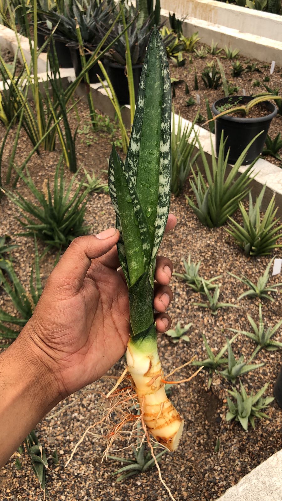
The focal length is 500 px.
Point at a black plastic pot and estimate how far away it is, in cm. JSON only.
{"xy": [242, 130], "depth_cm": 158.1}
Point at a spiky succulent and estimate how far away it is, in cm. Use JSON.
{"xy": [219, 187], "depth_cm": 141.8}
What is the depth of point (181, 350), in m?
1.22
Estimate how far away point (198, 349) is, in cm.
122.0
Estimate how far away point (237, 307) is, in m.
1.30
